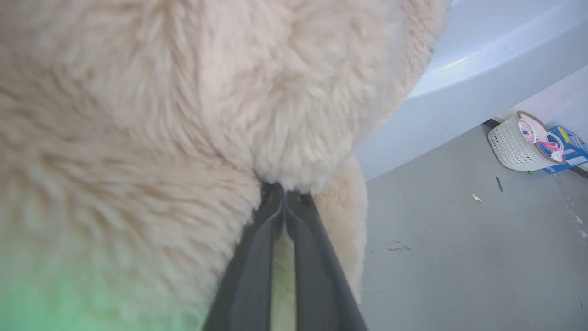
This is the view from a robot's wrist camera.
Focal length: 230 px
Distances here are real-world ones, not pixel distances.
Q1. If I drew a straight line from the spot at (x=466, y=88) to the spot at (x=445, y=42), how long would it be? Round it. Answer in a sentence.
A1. From the spot at (x=466, y=88) to the spot at (x=445, y=42) it is 5cm.

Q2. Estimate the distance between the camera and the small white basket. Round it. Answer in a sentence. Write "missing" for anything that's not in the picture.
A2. Relative to the camera, the small white basket sits at a depth of 88cm.

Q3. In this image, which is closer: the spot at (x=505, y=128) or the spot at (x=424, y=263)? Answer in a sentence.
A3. Looking at the spot at (x=505, y=128) and the spot at (x=424, y=263), the camera sits closer to the spot at (x=424, y=263).

